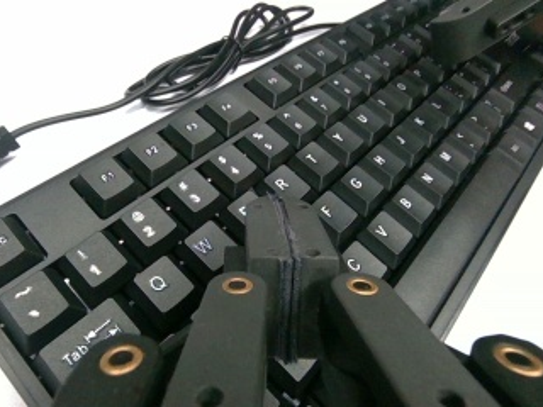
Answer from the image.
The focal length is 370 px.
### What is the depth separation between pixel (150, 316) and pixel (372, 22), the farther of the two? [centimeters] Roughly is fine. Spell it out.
Eleven centimetres

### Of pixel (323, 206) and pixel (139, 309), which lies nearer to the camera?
Pixel (139, 309)

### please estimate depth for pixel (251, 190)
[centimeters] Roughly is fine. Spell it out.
Fourteen centimetres

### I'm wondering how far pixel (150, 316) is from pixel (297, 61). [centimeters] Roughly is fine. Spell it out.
Thirteen centimetres

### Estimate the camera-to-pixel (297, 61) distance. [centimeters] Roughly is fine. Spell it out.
Eighteen centimetres

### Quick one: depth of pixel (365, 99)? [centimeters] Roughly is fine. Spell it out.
Eighteen centimetres

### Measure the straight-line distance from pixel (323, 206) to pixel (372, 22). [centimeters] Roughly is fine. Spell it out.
Fourteen centimetres

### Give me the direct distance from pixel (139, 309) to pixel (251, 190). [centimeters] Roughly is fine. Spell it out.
Six centimetres

